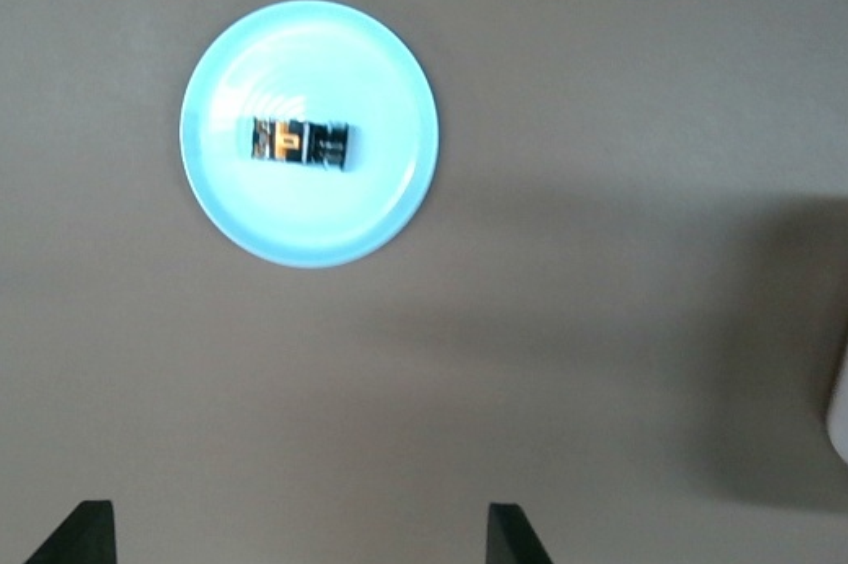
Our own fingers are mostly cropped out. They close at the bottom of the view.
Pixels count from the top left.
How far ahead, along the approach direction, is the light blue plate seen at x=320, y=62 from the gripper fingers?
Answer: 30.5 centimeters
